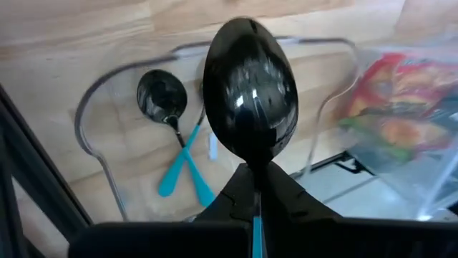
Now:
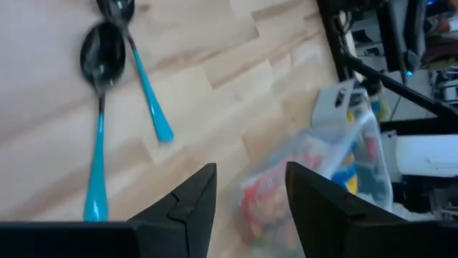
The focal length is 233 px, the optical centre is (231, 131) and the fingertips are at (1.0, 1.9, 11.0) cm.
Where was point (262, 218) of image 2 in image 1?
[384, 94]
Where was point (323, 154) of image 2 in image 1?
out of view
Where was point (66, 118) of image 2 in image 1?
out of view
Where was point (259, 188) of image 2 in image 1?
[406, 58]
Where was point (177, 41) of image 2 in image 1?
out of view
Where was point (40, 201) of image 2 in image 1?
out of view
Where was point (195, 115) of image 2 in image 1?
out of view
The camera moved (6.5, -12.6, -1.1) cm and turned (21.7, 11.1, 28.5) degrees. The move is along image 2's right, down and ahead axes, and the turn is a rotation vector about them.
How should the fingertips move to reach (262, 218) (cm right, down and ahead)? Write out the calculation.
In image 1: (384, 94)
Lens distortion: small
With the camera's turn undone = (384, 94) rotated by (-21.7, -11.1, -28.5) degrees = (312, 129)
Disparity in y = 129 − 218 = -89 px
Pixels from centre = 129 − 131 = -2 px
Depth = (focal length × move down − pixels from centre × move ahead) / disparity = (233 × (-12.6) − (-2) × (-1.1)) / (-89) = (-2935.8 − 2.2) / (-89) = -2938 / (-89) = 33.0 cm
Right of the camera ≈ 4.5 cm
Down from the camera ≈ 12.5 cm
From the fingertips = (right, down, depth) − fingertips = (4.5, 12.5, 33.0) − (1.0, 1.9, 11.0) = (3.5, 10.6, 22.0) cm
Would closing now pinch that exact spot? no
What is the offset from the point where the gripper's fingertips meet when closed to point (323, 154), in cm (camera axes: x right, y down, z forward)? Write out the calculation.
In image 1: out of view, so can't triangulate
Depth ≈ 32.4 cm
Right of the camera = (x − centre x) × depth / focal length = (323 − 231) × 32.4 / 233 = 12.8 cm
Down from the camera = (y − centre y) × depth / focal length = (154 − 131) × 32.4 / 233 = 3.2 cm
From the fingertips = (right, down, depth) − fingertips = (12.8, 3.2, 32.4) − (1.0, 1.9, 11.0) = (11.8, 1.3, 21.4) cm
Would closing now pinch that exact spot? no
